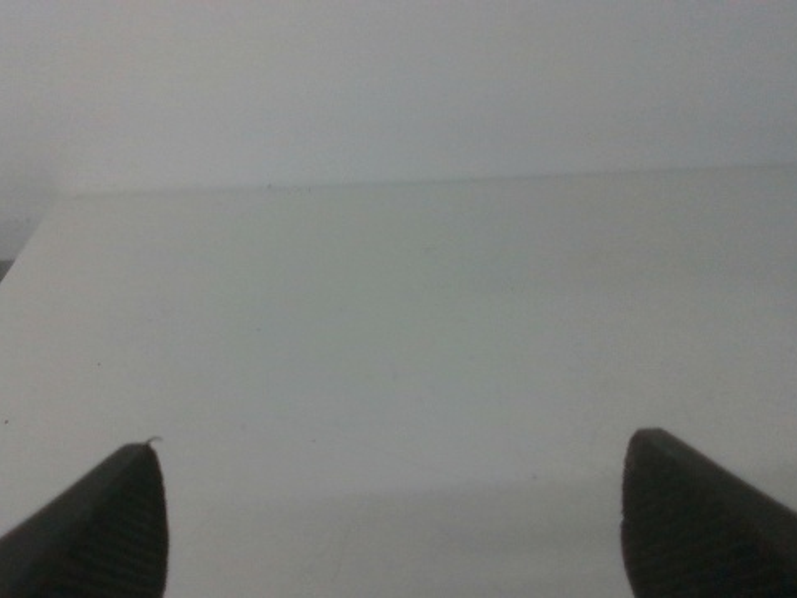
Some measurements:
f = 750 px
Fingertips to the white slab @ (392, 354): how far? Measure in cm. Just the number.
30.9
